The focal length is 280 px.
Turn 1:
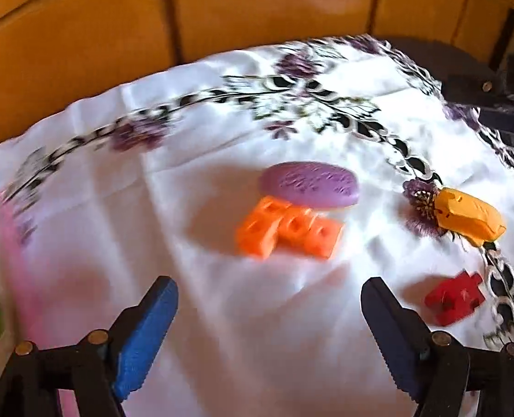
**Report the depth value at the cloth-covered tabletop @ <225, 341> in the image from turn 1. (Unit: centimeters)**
15.7 centimeters

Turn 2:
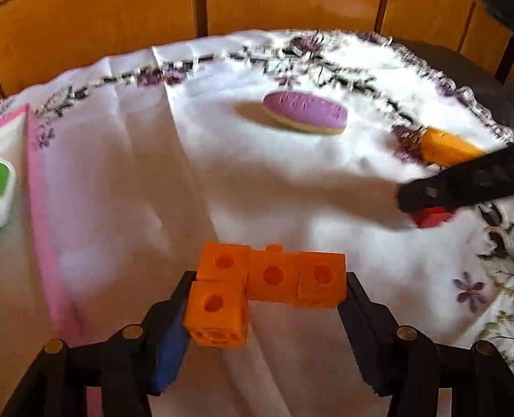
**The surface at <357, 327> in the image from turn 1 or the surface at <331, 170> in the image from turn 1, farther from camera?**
The surface at <331, 170> in the image from turn 1

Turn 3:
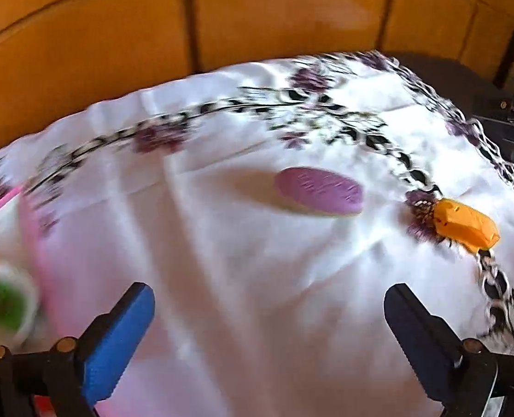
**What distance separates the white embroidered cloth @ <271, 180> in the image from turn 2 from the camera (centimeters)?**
19.5 centimeters

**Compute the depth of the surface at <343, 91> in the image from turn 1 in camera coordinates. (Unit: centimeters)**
29.9 centimeters

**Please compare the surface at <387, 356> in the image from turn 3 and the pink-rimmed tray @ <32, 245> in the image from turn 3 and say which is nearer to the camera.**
The surface at <387, 356> in the image from turn 3

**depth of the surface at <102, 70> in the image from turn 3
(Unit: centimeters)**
33.6 centimeters

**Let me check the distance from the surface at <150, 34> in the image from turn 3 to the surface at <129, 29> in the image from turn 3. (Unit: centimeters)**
3.3 centimeters

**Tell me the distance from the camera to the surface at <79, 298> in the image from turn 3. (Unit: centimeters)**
17.9 centimeters

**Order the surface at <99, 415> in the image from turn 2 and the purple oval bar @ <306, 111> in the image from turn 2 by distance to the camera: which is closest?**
The surface at <99, 415> in the image from turn 2

